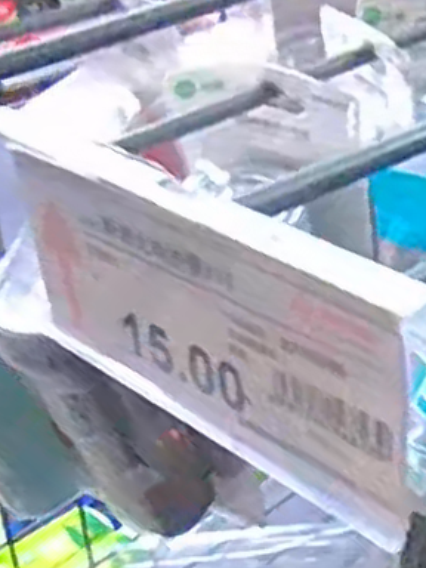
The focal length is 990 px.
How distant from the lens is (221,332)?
0.16 metres

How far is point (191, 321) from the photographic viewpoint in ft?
0.54

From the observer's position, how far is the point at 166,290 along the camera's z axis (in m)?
0.17

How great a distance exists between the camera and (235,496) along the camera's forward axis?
16.10 inches

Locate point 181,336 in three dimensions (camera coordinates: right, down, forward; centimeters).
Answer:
(-0.5, 0.9, 16.9)

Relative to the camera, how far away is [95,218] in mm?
175

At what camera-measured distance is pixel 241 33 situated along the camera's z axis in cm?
54.3

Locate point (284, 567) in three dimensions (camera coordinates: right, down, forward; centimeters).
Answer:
(4.8, 19.5, 66.8)

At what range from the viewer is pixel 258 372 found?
0.15 m

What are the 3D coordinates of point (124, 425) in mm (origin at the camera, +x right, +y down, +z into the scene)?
(-29, 47, 330)

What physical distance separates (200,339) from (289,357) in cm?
2.1

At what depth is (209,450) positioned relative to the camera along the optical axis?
1.180 feet

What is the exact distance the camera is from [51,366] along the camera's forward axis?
1.025 ft
